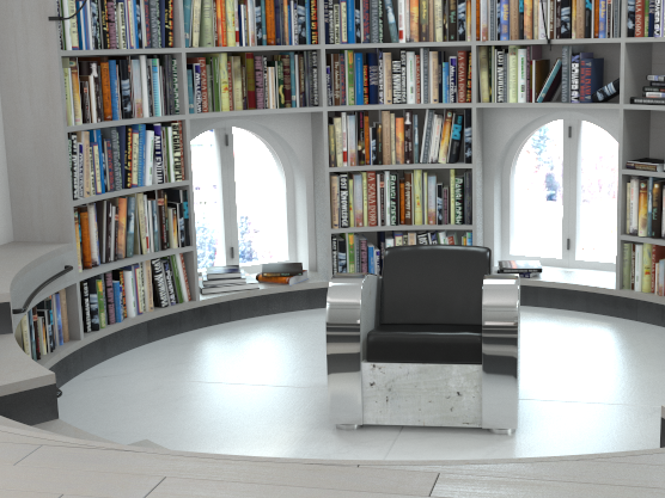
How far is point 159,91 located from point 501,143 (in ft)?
7.39

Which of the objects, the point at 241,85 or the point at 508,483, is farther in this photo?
the point at 241,85

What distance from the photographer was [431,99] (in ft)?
21.9

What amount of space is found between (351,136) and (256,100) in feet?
2.08

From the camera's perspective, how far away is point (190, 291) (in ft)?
21.0

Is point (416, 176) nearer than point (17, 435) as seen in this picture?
No

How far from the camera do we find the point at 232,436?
15.2ft

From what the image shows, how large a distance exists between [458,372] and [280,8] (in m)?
2.89

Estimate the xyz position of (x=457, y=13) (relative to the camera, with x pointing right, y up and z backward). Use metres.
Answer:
(0.78, 1.47, -6.58)

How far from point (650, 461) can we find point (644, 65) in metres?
4.23

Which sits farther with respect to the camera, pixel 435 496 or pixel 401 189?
pixel 401 189

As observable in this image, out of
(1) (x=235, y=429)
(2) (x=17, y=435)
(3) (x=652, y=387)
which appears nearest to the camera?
(2) (x=17, y=435)

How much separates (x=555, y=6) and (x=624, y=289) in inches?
68.8

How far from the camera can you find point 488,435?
452 cm

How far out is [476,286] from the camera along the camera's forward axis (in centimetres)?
488

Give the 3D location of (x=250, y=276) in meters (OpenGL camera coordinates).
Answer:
(-0.52, -0.18, -6.81)

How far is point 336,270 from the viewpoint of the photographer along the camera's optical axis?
6.82m

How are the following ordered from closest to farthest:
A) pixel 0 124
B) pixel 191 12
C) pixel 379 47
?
pixel 0 124 → pixel 191 12 → pixel 379 47

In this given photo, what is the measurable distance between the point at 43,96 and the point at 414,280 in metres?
2.09

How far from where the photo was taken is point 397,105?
6.63 meters

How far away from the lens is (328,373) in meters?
4.58

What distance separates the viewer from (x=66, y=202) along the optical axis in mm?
5463

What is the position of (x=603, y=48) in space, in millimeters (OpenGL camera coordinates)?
(1662, 1233, -6446)
